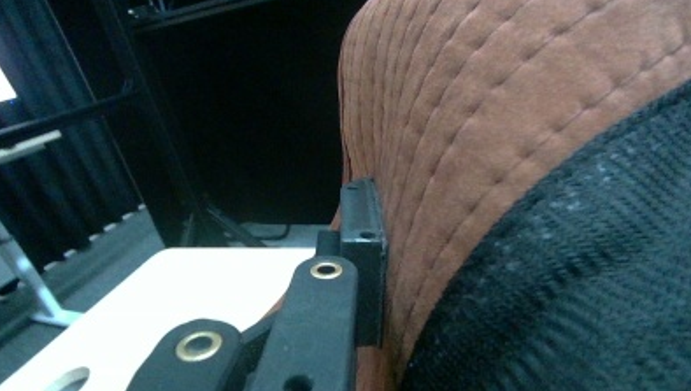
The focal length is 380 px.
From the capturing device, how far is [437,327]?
63 mm

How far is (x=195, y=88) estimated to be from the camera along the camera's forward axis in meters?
1.403

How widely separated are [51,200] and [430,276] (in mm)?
2494

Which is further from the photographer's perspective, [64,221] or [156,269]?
[64,221]

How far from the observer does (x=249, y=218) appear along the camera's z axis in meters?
1.708

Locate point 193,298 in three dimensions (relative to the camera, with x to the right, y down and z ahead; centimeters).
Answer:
(-19.5, 13.3, 48.6)

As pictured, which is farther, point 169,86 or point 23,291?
point 23,291

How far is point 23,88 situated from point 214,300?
2.127 m

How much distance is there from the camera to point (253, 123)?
4.666 feet

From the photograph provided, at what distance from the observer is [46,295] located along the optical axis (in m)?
1.503

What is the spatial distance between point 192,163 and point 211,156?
0.163 m

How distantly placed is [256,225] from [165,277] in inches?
55.36

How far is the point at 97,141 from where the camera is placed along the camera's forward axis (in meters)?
2.228

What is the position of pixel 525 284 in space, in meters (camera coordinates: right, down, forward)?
(0.025, 0.013, 0.053)

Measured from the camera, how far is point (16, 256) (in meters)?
1.417

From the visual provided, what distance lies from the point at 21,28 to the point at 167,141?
1.303 meters

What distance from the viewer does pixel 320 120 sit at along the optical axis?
1.342 m

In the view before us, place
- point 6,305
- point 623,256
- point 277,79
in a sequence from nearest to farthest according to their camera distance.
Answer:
point 623,256
point 277,79
point 6,305

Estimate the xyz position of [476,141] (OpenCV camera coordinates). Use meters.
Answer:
(0.022, -0.009, 0.065)

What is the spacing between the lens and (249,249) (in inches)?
22.42

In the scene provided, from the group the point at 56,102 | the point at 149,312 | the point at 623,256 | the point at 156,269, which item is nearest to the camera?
the point at 623,256

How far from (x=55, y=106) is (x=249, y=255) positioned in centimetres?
211.5

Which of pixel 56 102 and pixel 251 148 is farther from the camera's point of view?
pixel 56 102
